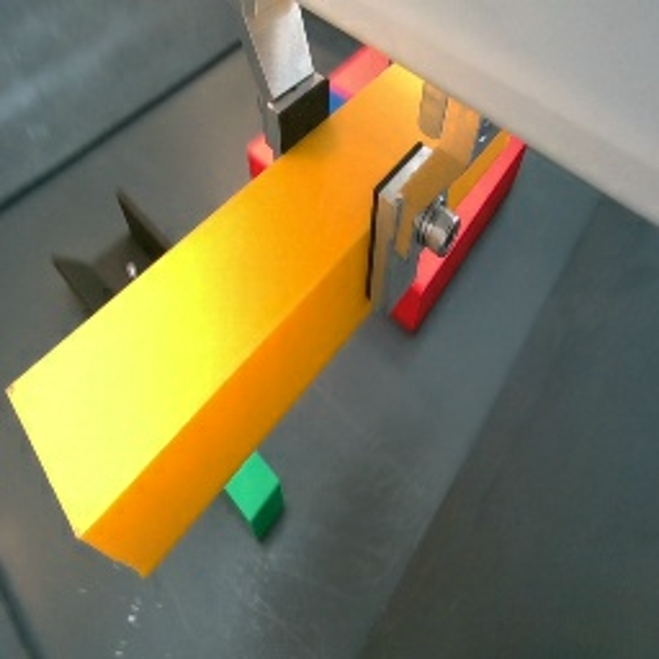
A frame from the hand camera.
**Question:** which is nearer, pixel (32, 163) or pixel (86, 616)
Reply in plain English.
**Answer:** Should be pixel (86, 616).

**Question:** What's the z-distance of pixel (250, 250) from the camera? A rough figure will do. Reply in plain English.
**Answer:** It's about 0.12 m away.

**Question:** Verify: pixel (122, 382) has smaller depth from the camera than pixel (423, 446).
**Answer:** Yes.

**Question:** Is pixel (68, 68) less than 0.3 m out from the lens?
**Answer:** No.

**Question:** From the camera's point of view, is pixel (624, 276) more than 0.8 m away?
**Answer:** No.

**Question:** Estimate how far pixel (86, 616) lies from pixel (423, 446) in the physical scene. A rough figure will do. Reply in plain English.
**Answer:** It's about 0.28 m.

